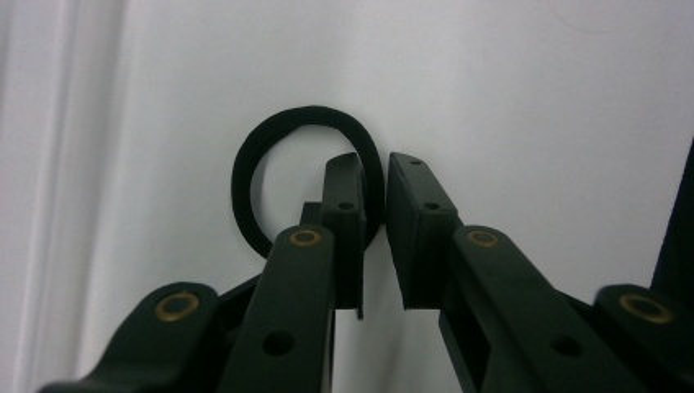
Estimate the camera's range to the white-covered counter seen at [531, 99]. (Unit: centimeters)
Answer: The z-distance from the camera to the white-covered counter seen at [531, 99] is 10.6 centimeters.
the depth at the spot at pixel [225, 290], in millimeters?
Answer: Relative to the camera, the spot at pixel [225, 290] sits at a depth of 109 millimeters.
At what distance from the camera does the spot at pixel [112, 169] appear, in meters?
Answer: The spot at pixel [112, 169] has a depth from the camera of 0.108 meters.
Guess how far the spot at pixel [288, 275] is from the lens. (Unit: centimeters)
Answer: Measured from the camera, the spot at pixel [288, 275] is 6.2 centimeters away.
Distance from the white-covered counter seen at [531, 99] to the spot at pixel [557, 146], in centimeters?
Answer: Between the spot at pixel [557, 146] and the white-covered counter seen at [531, 99], the distance is 1.6 centimeters.
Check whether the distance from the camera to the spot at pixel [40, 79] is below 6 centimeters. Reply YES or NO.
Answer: NO.
